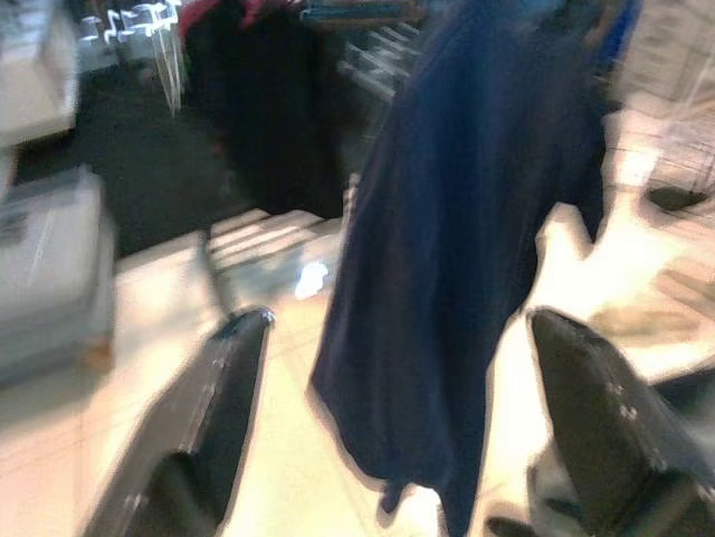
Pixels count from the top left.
Operator: Check: the surface at column 655, row 499 nearer than 5 centimetres to camera?
Robot: No.
Operator: The surface at column 87, row 424 is it farther from camera than the surface at column 581, row 395?
Robot: Yes.
Operator: If I'm looking through this camera, how far away is the surface at column 7, row 463? [cm]
Robot: 88.8 centimetres.
Operator: State how much farther from the camera the surface at column 80, row 430 is than the surface at column 594, row 340. [cm]
Robot: 83.6 centimetres.
Operator: how about the surface at column 225, row 512, is it farther than 4.4 centimetres from the camera
Robot: Yes.
